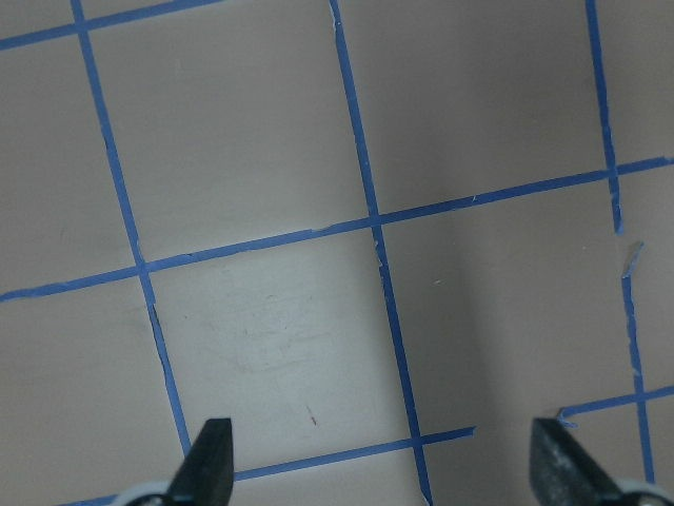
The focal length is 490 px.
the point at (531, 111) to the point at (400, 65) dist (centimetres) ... 13.6
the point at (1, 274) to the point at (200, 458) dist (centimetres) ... 48.5
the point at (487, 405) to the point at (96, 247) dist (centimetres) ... 43.5
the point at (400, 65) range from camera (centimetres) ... 47.3
